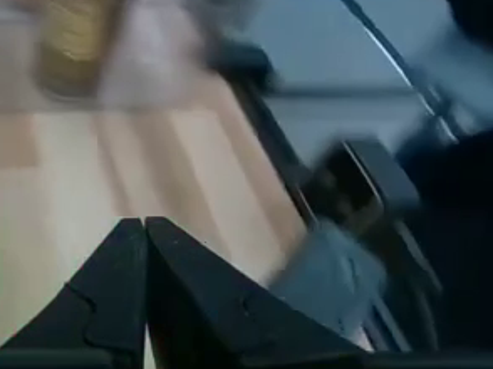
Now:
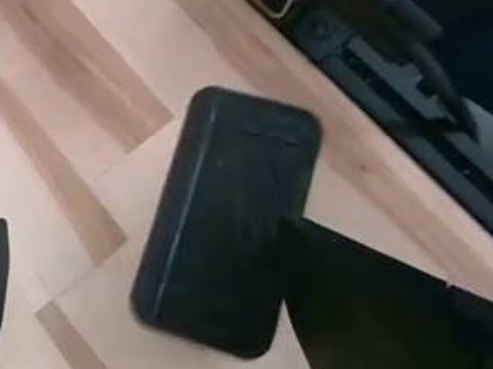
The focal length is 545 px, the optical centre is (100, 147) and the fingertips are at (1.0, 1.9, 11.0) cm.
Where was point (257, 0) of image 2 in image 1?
[318, 226]
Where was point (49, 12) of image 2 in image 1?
[171, 165]
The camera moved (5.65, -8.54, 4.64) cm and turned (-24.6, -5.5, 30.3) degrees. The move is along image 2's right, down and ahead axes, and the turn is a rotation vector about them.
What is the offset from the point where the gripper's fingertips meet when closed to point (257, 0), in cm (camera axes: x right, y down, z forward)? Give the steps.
Match in image 1: (318, 226)
Lens distortion: small
With the camera's turn undone = (318, 226) rotated by (24.6, 5.5, -30.3) degrees = (346, -159)
Shift in y = -159 - 0 = -159 px
Pixels from centre = -159 - 147 = -306 px
Depth = (focal length * move down - pixels from centre * move ahead) / shift = (545 * (-8.54) - (-306) * 4.64) / (-159) = (-4654.3 - (-1419.84)) / (-159) = -3234.46 / (-159) = 20.3 cm
Right of the camera = (x - centre x) * depth / focal length = (257 - 100) * 20.3 / 545 = 5.8 cm
Down from the camera = (y - centre y) * depth / focal length = (0 - 147) * 20.3 / 545 = -5.5 cm
From the fingertips = (right, down, depth) - fingertips = (5.8, -5.5, 20.3) - (1.0, 1.9, 11.0) = (4.8, -7.4, 9.3) cm
Between the fingers? no
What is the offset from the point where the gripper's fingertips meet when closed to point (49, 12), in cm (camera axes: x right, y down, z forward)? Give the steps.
Match in image 1: (171, 165)
Lens distortion: small
With the camera's turn undone = (171, 165) rotated by (24.6, 5.5, -30.3) degrees = (166, -131)
Shift in y = -131 - 12 = -143 px
Pixels from centre = -131 - 147 = -278 px
Depth = (focal length * move down - pixels from centre * move ahead) / shift = (545 * (-8.54) - (-278) * 4.64) / (-143) = (-4654.3 - (-1289.92)) / (-143) = -3364.38 / (-143) = 23.5 cm
Right of the camera = (x - centre x) * depth / focal length = (49 - 100) * 23.5 / 545 = -2.2 cm
Down from the camera = (y - centre y) * depth / focal length = (12 - 147) * 23.5 / 545 = -5.8 cm
From the fingertips = (right, down, depth) - fingertips = (-2.2, -5.8, 23.5) - (1.0, 1.9, 11.0) = (-3.2, -7.7, 12.5) cm
Between the fingers? no
